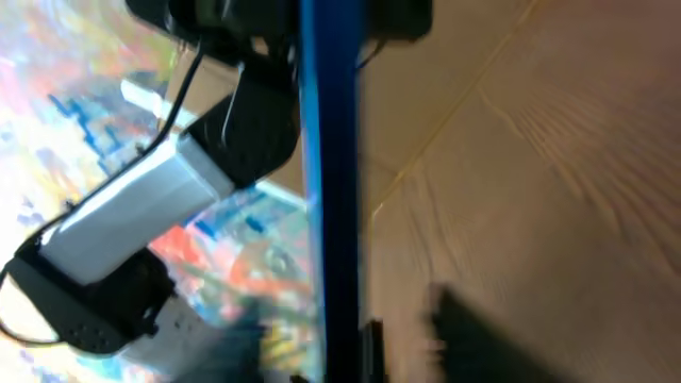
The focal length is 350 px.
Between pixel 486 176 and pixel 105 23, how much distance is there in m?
0.85

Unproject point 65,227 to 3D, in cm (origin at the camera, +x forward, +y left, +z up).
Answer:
(26.4, 21.0, -2.9)

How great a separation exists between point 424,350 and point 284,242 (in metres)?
0.63

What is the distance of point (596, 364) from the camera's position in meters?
0.28

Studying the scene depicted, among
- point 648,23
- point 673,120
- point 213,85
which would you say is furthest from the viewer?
point 213,85

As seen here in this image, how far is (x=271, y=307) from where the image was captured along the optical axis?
1186mm

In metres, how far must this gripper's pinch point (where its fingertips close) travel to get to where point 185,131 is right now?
0.18

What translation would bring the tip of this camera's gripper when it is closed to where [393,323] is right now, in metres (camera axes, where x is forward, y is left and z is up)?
(0.498, -0.096, -0.196)

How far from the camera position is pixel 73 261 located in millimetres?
274

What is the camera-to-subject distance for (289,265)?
1.09 meters

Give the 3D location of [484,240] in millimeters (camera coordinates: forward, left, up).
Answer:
(475, -204, -70)

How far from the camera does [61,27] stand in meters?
0.77

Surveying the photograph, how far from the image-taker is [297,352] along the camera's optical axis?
128.7 cm

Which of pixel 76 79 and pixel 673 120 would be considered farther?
pixel 76 79

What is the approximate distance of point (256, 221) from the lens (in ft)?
3.33

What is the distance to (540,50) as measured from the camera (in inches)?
22.57

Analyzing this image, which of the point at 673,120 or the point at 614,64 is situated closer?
the point at 673,120

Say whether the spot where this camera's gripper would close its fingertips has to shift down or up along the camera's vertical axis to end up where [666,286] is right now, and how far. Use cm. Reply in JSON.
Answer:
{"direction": "down", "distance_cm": 3.9}

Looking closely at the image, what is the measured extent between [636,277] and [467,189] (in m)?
0.30

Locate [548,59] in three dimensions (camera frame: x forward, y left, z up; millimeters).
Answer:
(539, -333, 207)

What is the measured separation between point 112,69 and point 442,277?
85.5 centimetres

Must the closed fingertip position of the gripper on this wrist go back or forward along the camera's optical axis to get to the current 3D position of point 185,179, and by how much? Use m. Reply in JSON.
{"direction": "forward", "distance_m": 0.140}

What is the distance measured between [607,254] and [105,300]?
453 millimetres

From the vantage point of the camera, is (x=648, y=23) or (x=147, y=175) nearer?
(x=147, y=175)

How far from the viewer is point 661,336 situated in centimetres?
25.0

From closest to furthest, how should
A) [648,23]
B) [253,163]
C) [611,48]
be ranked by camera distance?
[253,163] < [648,23] < [611,48]

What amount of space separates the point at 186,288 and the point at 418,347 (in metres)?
0.93
